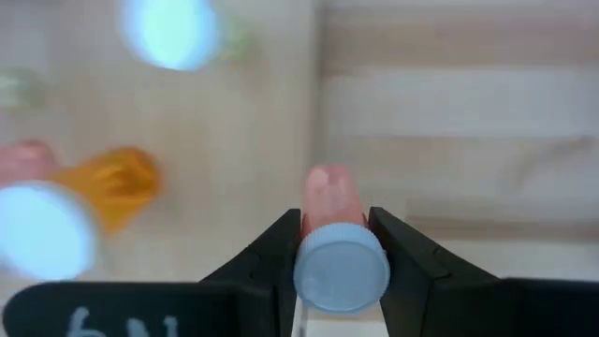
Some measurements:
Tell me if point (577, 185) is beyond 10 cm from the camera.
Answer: Yes.
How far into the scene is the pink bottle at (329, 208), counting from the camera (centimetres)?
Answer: It's roughly 9.3 cm from the lens.
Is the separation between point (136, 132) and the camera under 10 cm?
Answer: No.
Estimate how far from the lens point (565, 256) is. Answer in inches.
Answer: Roughly 9.5 in from the viewpoint.
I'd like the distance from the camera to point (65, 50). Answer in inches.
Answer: Roughly 6.6 in.
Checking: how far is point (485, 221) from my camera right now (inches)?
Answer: Looks like 9.3 in.
